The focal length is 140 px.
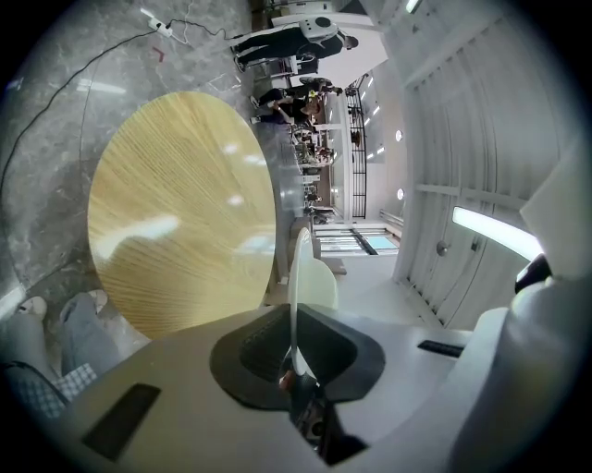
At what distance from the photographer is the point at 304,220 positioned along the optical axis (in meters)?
3.620

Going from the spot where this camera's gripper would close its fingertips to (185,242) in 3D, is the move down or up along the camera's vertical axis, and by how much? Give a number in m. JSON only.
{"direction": "up", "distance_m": 0.045}

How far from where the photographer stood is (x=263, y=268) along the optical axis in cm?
47.6

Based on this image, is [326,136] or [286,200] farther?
[326,136]

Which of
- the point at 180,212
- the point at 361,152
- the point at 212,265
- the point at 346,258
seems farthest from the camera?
the point at 361,152

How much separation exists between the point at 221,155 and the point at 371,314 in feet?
8.501

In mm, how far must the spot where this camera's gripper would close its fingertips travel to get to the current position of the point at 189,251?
188

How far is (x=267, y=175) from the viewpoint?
0.513 m

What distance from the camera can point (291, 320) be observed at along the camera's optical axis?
94mm

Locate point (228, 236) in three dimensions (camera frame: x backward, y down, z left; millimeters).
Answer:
(-290, 0, 141)

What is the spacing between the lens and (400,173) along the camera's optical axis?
15.872ft

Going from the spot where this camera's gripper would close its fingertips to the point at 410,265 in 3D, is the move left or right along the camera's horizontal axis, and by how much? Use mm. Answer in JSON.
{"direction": "right", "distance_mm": 2289}

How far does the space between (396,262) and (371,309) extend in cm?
112.3

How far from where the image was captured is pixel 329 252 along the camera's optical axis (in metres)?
4.343

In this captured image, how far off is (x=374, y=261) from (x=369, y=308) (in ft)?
4.793

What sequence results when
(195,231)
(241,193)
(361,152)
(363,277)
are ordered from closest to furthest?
1. (195,231)
2. (241,193)
3. (363,277)
4. (361,152)

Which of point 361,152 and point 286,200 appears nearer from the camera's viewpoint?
point 286,200

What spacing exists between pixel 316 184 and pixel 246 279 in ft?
22.851

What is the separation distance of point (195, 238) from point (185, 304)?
0.345 ft

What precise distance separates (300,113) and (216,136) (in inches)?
92.30

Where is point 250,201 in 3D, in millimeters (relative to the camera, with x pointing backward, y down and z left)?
(-387, -101, 122)

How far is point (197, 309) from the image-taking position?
192 millimetres

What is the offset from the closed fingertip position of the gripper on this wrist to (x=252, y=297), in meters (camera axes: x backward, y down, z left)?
(-0.277, 0.125, 0.128)

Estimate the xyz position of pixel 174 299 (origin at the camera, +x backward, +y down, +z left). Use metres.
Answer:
(-0.153, 0.089, 0.167)

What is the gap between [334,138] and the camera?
555.3 centimetres

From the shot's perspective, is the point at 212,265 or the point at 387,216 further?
the point at 387,216

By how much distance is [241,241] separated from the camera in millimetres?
346
